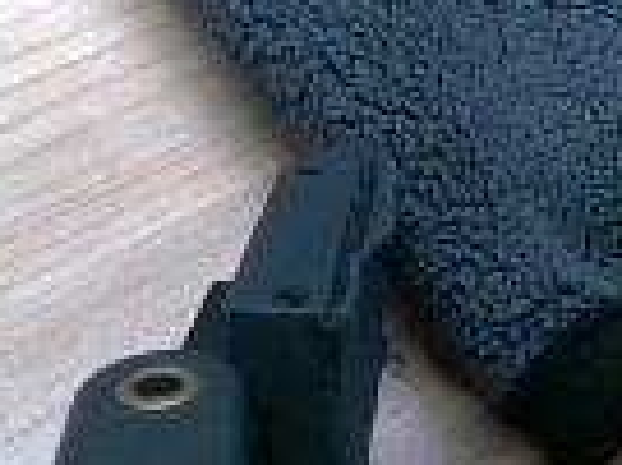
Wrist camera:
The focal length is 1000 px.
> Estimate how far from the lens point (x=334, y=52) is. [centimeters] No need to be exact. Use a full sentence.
Seen from the camera, point (x=334, y=52) lies at a depth of 11 cm.
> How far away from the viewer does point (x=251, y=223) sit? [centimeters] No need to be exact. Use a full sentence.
In camera coordinates, point (x=251, y=223) has a depth of 12 cm.
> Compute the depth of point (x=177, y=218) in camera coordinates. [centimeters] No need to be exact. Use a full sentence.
The camera sees point (x=177, y=218) at a depth of 12 cm.
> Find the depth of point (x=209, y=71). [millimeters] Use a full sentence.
Looking through the camera, point (x=209, y=71) is about 124 mm away.
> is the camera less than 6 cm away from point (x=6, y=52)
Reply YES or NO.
NO
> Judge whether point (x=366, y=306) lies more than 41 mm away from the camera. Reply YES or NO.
YES
